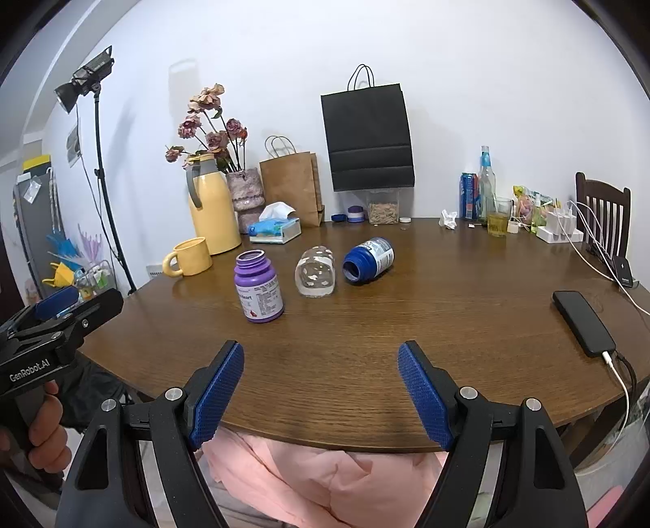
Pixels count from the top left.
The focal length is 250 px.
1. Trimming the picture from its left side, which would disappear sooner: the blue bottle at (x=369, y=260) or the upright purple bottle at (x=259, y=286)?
the upright purple bottle
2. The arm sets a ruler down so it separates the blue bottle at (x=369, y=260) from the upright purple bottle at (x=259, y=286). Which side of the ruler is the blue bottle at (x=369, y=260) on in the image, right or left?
right
